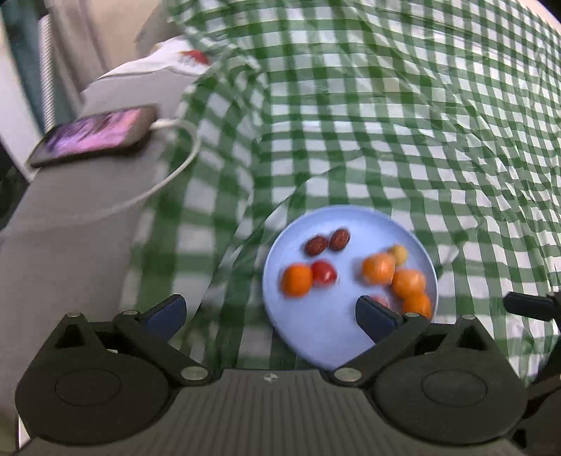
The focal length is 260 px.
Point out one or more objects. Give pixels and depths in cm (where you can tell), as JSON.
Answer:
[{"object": "white cable", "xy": [174, 173]}, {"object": "phone", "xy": [94, 136], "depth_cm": 20.2}, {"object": "large orange", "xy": [417, 305], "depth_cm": 23.0}, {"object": "light blue plate", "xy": [325, 329], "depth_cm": 25.2}, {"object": "grey cushion", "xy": [70, 246], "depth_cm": 15.1}, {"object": "checked cloth", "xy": [421, 140], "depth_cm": 43.0}]

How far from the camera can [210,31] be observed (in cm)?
42.1

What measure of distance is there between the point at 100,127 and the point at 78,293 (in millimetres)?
174

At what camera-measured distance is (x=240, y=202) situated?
0.296 meters

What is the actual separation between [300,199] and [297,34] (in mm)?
366

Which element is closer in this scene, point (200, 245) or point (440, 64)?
point (200, 245)

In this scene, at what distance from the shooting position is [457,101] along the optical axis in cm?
41.4

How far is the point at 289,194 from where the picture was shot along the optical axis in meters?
0.364

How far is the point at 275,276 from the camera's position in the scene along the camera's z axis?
0.276 metres

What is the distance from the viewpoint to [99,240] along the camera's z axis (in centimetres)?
16.6

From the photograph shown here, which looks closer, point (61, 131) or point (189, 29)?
point (61, 131)

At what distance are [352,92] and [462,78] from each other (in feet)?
0.998

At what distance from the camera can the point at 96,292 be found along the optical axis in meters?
0.149

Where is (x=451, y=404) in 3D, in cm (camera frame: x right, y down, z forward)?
(4.1, 3.9, 3.9)

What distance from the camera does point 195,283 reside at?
19.5 cm

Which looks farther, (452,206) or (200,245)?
(452,206)

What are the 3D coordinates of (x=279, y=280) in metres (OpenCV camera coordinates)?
(0.007, 0.049, 0.276)

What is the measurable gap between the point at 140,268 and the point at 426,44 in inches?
26.98
